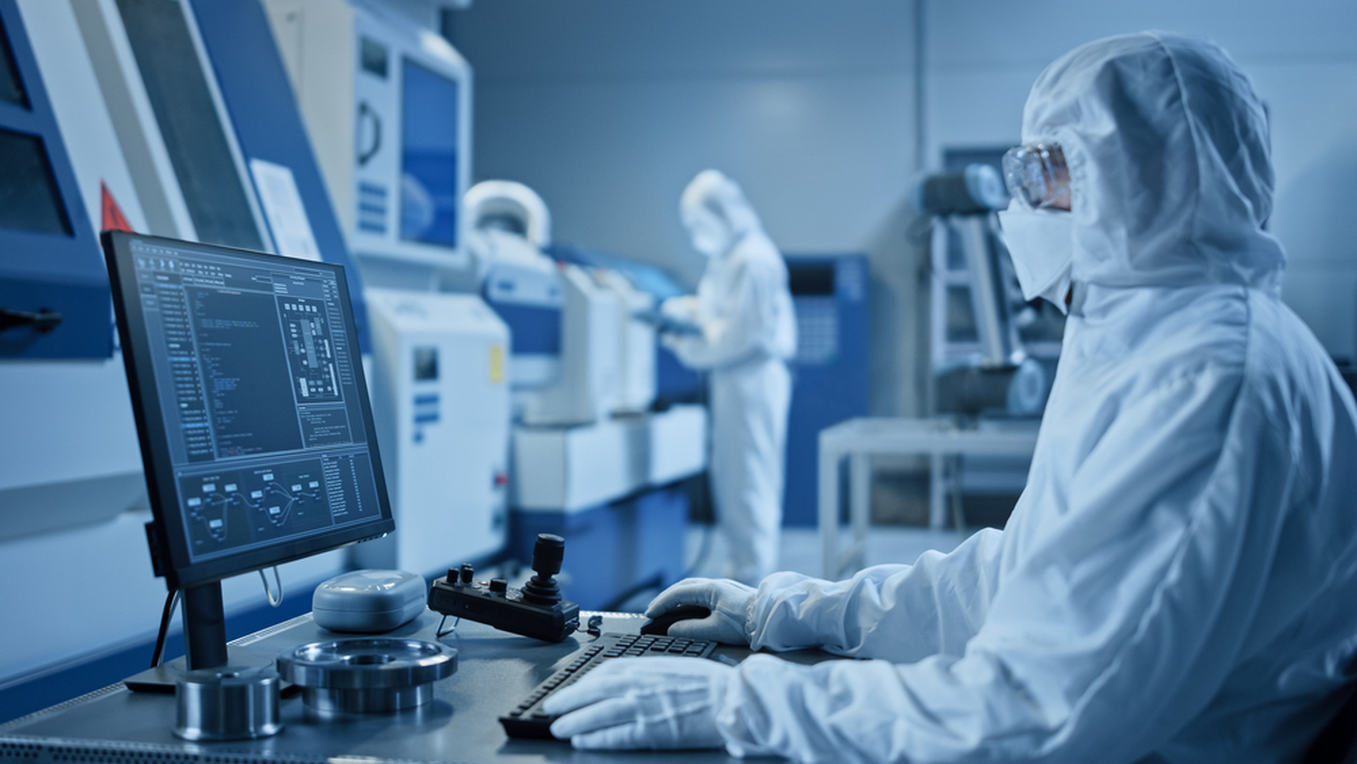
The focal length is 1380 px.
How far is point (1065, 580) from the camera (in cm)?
118.3
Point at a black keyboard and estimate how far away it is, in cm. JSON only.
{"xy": [584, 664], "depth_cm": 145.3}
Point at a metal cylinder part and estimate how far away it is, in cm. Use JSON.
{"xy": [367, 673], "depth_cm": 131.7}
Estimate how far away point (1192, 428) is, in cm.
117.0
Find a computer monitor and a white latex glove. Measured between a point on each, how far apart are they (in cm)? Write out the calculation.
Computer monitor: pixel (244, 415), depth ~ 136.2 cm
White latex glove: pixel (642, 704), depth ~ 125.6 cm
Gap across the image ~ 47.2 cm
Depth gap = 136.2 - 125.6 = 10.6 cm
Straight-line distance = sqrt(gap across the image**2 + depth gap**2) = sqrt(47.2**2 + 10.6**2) = 48.4 cm
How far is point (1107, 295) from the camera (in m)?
1.347
